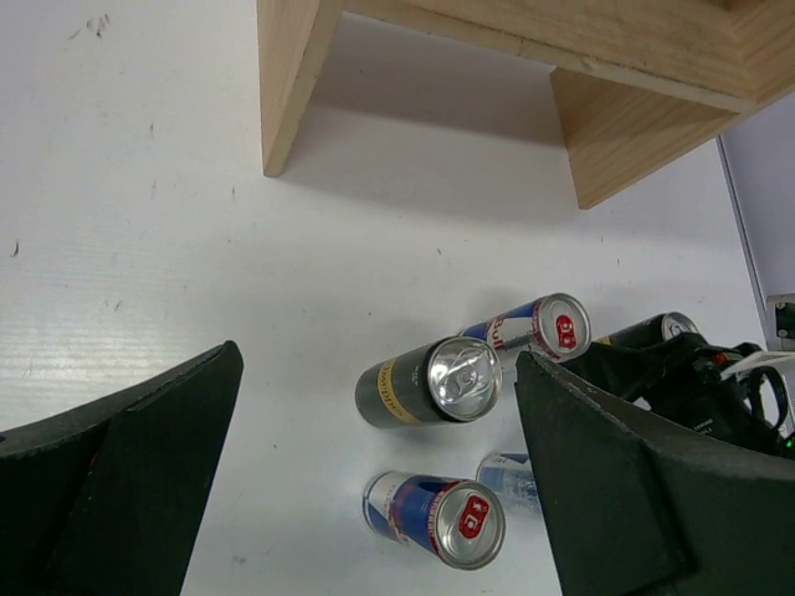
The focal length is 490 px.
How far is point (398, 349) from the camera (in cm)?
45.6
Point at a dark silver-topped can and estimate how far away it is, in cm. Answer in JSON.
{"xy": [652, 333], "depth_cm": 41.0}
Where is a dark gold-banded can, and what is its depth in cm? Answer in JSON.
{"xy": [429, 383], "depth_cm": 30.2}
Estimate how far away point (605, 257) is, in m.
0.601
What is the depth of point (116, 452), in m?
0.085
